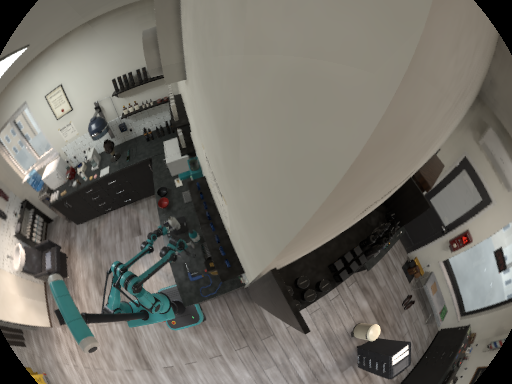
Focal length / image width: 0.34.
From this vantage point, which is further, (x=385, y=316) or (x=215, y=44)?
(x=385, y=316)

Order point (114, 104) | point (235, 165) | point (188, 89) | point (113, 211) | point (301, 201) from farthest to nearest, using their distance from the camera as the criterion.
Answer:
1. point (113, 211)
2. point (114, 104)
3. point (188, 89)
4. point (235, 165)
5. point (301, 201)

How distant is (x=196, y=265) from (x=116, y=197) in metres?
1.936

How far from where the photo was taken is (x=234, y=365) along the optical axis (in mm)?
1412

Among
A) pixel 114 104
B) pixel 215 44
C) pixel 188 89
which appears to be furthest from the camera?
pixel 114 104

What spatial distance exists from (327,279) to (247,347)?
177.7 centimetres

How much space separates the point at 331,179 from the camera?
0.094 meters

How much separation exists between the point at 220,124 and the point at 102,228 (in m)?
3.294

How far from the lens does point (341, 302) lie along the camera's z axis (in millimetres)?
1947

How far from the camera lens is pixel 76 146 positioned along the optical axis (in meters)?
1.578

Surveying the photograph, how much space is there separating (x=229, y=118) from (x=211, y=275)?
138.0 centimetres

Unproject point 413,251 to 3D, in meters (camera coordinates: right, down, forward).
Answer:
(2.966, 1.120, 2.209)

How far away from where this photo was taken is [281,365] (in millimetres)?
1439

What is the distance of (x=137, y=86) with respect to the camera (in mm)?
1482

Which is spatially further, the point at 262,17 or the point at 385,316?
the point at 385,316

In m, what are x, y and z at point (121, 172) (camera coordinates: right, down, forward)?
(-1.825, -0.265, 1.877)

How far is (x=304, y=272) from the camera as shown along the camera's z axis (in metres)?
0.774

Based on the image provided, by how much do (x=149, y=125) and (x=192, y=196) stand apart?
6.122ft

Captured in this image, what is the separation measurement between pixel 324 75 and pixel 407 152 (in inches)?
5.72

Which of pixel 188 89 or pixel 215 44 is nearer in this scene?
pixel 215 44

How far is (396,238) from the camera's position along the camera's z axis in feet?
5.246

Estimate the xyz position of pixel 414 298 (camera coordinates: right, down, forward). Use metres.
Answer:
(2.963, 1.991, 1.856)

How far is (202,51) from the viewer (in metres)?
0.255
